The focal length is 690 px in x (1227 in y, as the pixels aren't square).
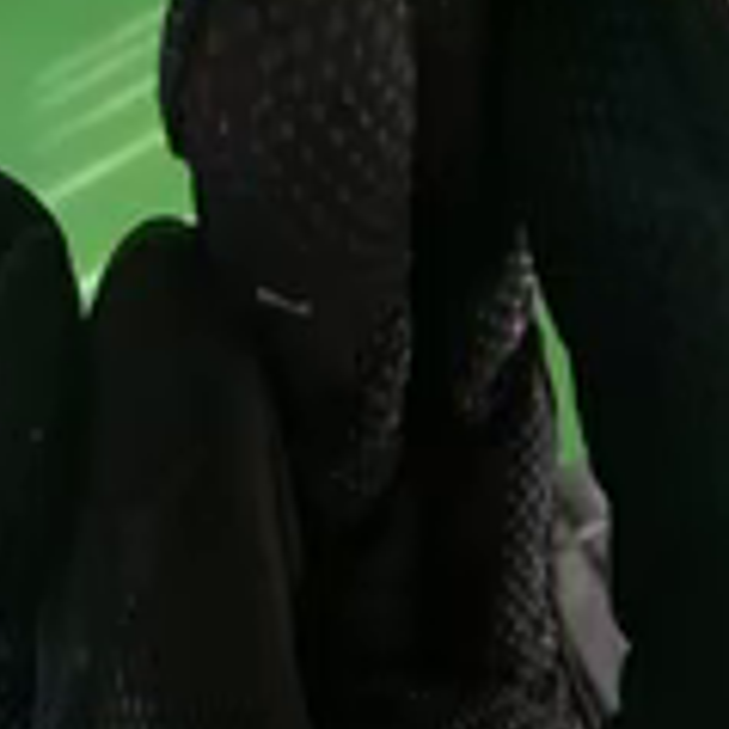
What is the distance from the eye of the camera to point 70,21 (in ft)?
3.794

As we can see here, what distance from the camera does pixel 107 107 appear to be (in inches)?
47.48

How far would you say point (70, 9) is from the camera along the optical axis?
1.151m

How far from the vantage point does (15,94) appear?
1161mm

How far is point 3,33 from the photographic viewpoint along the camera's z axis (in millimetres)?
1133

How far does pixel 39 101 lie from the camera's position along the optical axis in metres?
1.173
